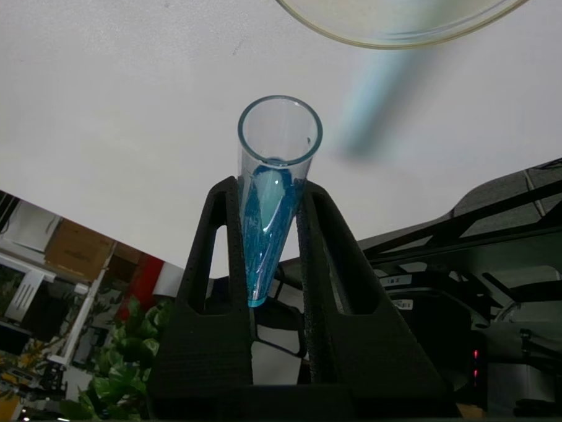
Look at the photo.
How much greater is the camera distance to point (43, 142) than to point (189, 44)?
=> The gap is 0.134 metres.
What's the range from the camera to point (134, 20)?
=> 0.201 metres or so.
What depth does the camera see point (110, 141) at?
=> It's roughly 0.315 metres from the lens.
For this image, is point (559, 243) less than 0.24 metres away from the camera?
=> No.
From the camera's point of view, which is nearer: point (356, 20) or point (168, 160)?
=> It looks like point (356, 20) is nearer.
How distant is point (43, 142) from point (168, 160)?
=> They're about 0.129 metres apart.
